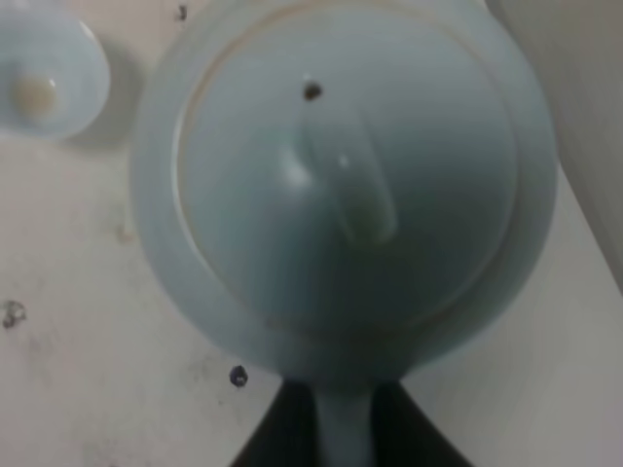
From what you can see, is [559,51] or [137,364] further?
[559,51]

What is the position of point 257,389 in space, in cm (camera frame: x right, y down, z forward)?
(-2.9, 8.0, 30.7)

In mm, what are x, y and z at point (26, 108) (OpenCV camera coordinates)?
(-127, -56, 266)

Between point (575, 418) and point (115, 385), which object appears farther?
point (575, 418)

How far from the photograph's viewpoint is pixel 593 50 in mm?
391

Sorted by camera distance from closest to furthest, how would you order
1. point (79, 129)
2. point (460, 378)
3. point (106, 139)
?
point (79, 129), point (106, 139), point (460, 378)

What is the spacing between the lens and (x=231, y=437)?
29.9cm

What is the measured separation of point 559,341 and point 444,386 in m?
0.096

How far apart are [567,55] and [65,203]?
0.333 metres

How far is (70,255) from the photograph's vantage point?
27.4 centimetres

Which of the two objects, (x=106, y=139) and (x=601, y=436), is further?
(x=601, y=436)

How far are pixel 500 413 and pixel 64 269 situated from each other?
0.267 metres

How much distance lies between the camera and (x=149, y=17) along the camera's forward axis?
299 millimetres

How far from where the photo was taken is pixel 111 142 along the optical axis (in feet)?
0.940

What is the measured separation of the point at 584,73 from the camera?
0.403m

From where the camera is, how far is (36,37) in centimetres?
25.1

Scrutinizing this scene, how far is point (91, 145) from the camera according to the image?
282 mm

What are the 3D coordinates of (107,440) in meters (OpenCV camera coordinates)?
(-0.095, 0.094, 0.275)

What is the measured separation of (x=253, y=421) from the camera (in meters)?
0.305

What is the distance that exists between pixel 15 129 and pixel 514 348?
306 millimetres

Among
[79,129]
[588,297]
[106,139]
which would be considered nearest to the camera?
[79,129]

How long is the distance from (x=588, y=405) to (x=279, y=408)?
0.365 meters

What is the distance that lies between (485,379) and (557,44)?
9.14 inches
